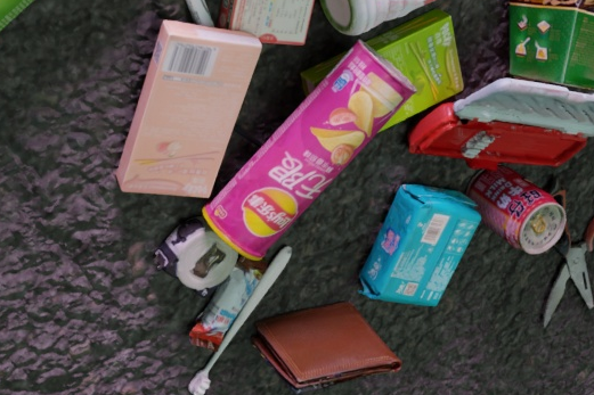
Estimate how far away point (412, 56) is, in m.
0.981
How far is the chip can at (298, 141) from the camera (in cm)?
93.0
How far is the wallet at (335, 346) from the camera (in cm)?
105.0
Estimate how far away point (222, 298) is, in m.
1.001
